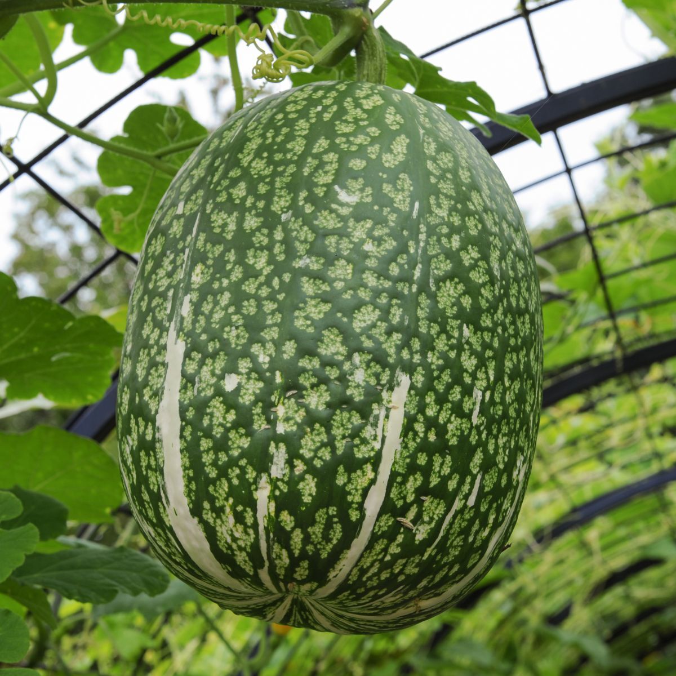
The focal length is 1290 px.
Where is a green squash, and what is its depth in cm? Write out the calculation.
Position in the image: (332, 361)
Endpoints: (312, 625), (352, 85)
Size in the image = √((352 - 312)² + (625 - 85)²) = 541 px
Actual size ≈ 24.5 cm
Distance = focal length · actual size / size in the image = 1290 · 24.5 / 541 = 58.4 cm
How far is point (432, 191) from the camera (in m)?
0.600
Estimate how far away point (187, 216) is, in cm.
61.8
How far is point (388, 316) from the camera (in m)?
0.567
